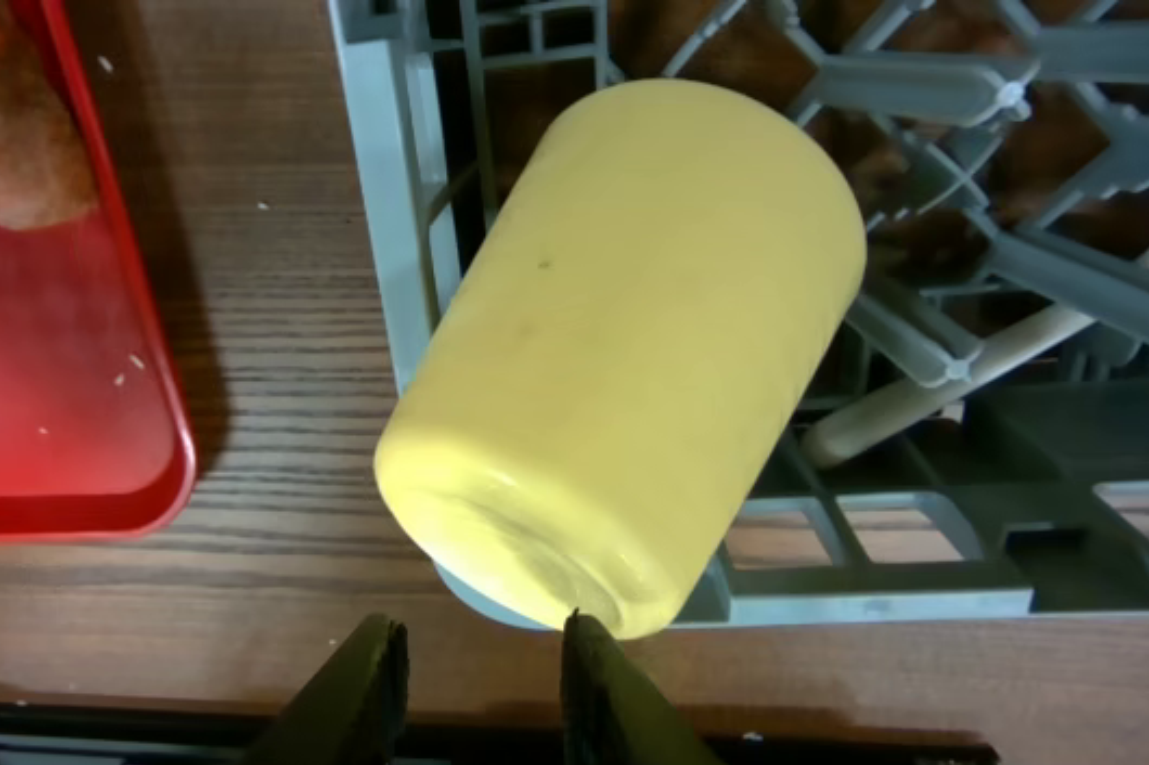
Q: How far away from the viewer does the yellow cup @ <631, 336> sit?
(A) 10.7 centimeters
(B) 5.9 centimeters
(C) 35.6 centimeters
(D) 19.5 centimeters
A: A
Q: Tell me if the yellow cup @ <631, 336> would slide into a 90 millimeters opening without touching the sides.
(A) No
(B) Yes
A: B
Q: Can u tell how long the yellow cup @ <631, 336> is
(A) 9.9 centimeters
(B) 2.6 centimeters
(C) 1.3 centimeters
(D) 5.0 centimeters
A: A
